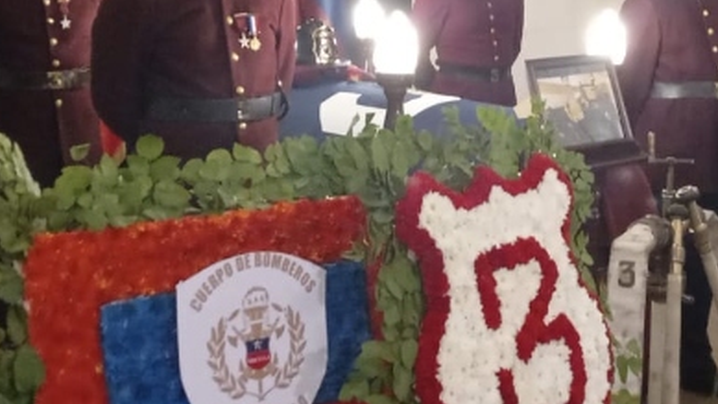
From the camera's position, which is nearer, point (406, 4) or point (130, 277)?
point (130, 277)

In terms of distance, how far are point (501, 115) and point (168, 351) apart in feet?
2.21

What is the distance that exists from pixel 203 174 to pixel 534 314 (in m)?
0.58

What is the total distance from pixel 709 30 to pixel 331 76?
123 cm

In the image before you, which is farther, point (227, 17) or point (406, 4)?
point (406, 4)

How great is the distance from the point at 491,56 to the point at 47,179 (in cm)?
209

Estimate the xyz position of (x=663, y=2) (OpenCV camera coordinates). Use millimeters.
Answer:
(979, -643, 3915)

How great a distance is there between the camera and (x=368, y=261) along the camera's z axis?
195 centimetres

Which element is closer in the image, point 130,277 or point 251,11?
point 130,277

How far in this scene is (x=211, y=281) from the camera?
1816mm

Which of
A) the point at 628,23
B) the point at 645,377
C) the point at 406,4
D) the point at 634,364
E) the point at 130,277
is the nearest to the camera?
the point at 130,277

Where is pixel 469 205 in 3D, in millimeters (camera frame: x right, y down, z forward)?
(176, 6, 1966)

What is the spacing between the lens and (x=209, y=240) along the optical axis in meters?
1.82

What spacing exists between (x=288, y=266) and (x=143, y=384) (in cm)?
27

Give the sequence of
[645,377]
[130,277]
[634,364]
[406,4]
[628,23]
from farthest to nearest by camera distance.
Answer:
[406,4], [628,23], [645,377], [634,364], [130,277]

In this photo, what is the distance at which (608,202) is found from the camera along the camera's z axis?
3066mm

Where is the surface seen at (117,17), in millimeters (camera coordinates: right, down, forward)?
(-576, -446, 3079)

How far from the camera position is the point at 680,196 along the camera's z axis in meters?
2.42

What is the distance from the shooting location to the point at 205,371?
1.81 metres

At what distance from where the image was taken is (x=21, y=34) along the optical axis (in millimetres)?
3975

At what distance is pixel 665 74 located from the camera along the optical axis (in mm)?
3975

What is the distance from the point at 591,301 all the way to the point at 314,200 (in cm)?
52

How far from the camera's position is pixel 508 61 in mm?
5343
